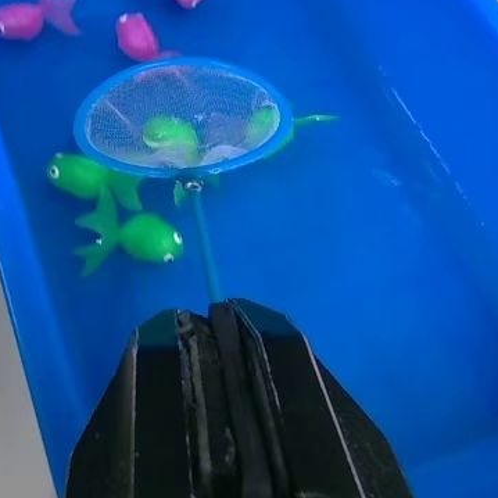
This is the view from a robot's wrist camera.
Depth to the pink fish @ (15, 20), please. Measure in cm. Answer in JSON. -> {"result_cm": 22.4}
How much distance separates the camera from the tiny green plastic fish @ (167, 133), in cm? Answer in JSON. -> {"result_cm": 18.8}
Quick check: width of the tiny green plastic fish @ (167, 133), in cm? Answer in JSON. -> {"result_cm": 1.9}
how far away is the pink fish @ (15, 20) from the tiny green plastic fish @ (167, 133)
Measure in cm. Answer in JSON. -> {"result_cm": 9.2}
